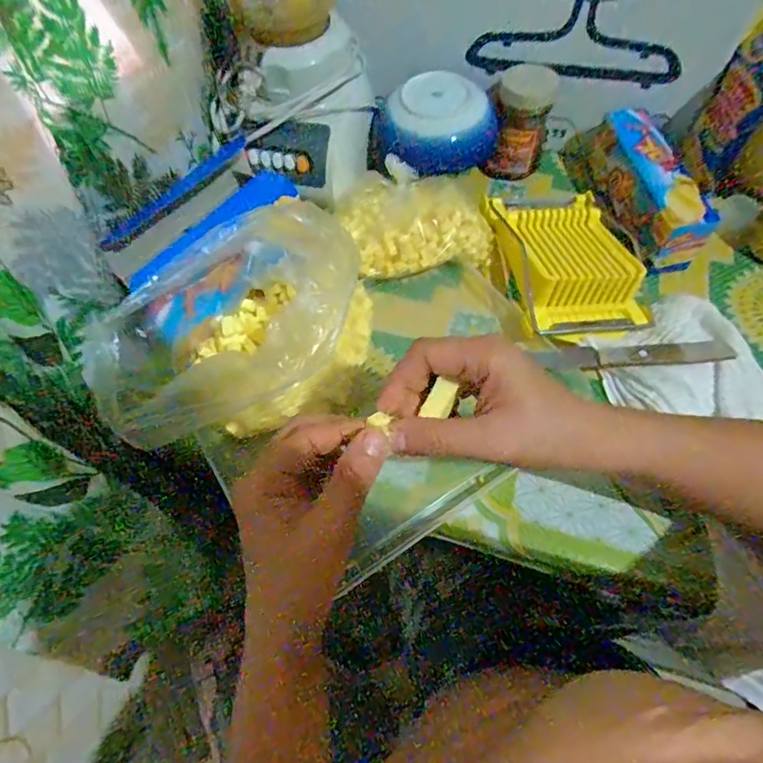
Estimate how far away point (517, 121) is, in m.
0.496
